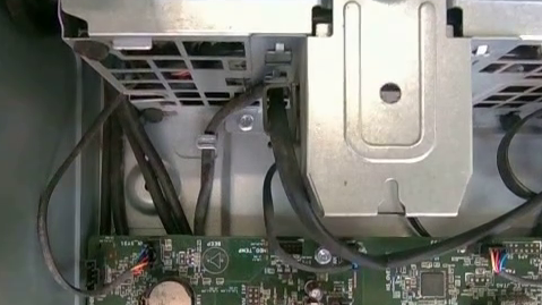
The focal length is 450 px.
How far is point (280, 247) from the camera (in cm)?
20.4
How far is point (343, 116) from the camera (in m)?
0.130
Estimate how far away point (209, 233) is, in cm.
22.7
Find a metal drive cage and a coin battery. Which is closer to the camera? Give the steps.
Metal drive cage: pixel (386, 103), depth ≈ 13.0 cm
Coin battery: pixel (169, 298), depth ≈ 20.4 cm
Depths: 13.0 < 20.4
Closer to the camera: metal drive cage
